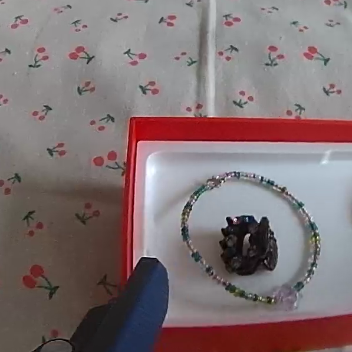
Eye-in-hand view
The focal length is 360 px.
Depth reading at pixel x=136, y=322?
Answer:
Around 10.0 cm.
What depth does the camera see pixel x=339, y=206 at?
Answer:
Around 18.9 cm.
Is pixel x=298, y=106 more remote from the camera than pixel x=108, y=223? Answer yes or no.
Answer:
Yes.
